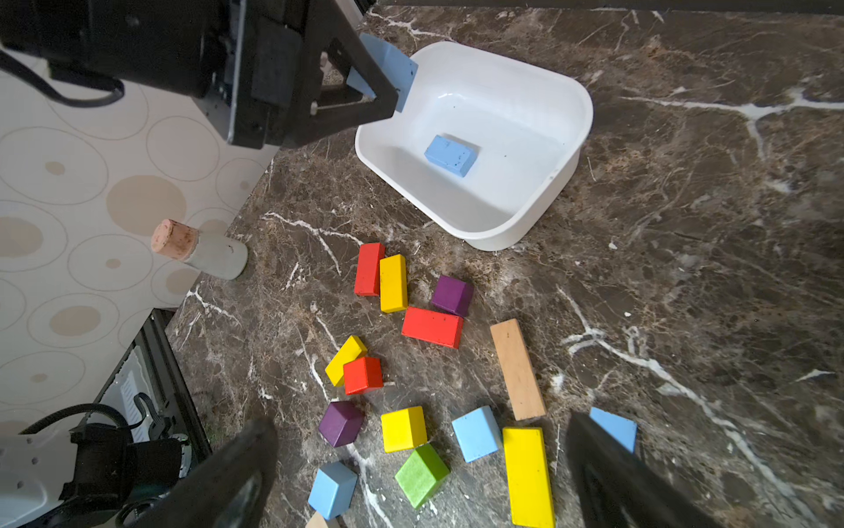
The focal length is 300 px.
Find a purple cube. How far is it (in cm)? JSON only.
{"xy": [452, 295], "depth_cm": 28.6}
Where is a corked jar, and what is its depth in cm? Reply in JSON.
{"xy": [201, 249], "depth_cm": 44.3}
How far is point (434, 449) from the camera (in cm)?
27.9
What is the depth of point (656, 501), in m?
0.061
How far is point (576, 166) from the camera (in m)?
0.283
